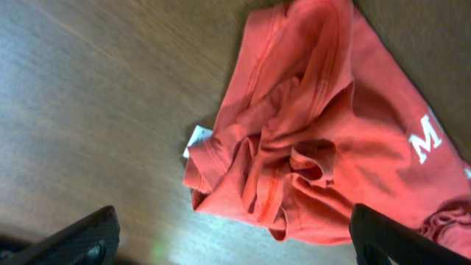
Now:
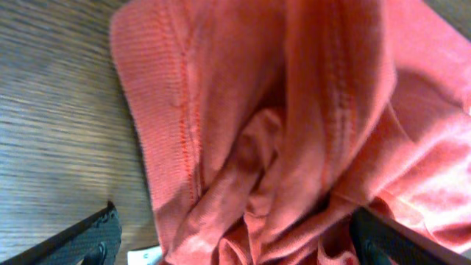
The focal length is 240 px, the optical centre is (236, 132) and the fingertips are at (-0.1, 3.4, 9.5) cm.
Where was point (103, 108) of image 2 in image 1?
[226, 48]
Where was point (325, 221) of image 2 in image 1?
[300, 137]
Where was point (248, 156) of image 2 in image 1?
[276, 97]
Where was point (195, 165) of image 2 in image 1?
[250, 92]
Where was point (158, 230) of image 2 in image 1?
[216, 120]
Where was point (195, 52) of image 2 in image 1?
[275, 39]
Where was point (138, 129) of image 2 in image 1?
[237, 62]
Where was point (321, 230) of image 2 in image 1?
[297, 141]
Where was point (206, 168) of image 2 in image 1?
[254, 95]
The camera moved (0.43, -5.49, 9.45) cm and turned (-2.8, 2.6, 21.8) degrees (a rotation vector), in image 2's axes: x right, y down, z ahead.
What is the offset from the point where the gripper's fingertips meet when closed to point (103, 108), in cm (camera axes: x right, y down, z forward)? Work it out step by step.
Same point in image 1: (226, 48)
Lens distortion: small
Without the rotation = (226, 48) rotated by (2.8, -2.6, -21.8) degrees = (182, 46)
Parallax in x = 182 − 103 = 79 px
Pixels from centre = 182 − 236 = -54 px
Depth = (focal length × move right − pixels from centre × move ahead) ÷ parallax = (240 × 0.43 − (-54) × 9.45) ÷ 79 = (103.2 − (-510.3)) ÷ 79 = 613.5 ÷ 79 = 7.8 cm
Right of the camera = (x − centre x) × depth ÷ focal length = (103 − 236) × 7.8 ÷ 240 = -4.3 cm
Down from the camera = (y − centre y) × depth ÷ focal length = (108 − 132) × 7.8 ÷ 240 = -0.8 cm
Offset = (right, down, depth) − fingertips = (-4.3, -0.8, 7.8) − (-0.1, 3.4, 9.5) = (-4.2, -4.2, -1.7) cm
Between the fingers? no
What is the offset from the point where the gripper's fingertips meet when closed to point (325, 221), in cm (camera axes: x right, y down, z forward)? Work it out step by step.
Same point in image 1: (300, 137)
Lens distortion: small
Without the rotation = (300, 137) rotated by (2.8, -2.6, -21.8) degrees = (284, 104)
Parallax in y = 104 − 221 = -117 px
Pixels from centre = 104 − 132 = -28 px
Depth = (focal length × move down − pixels from centre × move ahead) ÷ parallax = (240 × (-5.49) − (-28) × 9.45) ÷ (-117) = (-1317.6 − (-264.6)) ÷ (-117) = -1053 ÷ (-117) = 9.0 cm
Right of the camera = (x − centre x) × depth ÷ focal length = (325 − 236) × 9.0 ÷ 240 = 3.3 cm
Down from the camera = (y − centre y) × depth ÷ focal length = (221 − 132) × 9.0 ÷ 240 = 3.3 cm
Offset = (right, down, depth) − fingertips = (3.3, 3.3, 9.0) − (-0.1, 3.4, 9.5) = (3.4, -0.1, -0.5) cm
Between the fingers? maybe
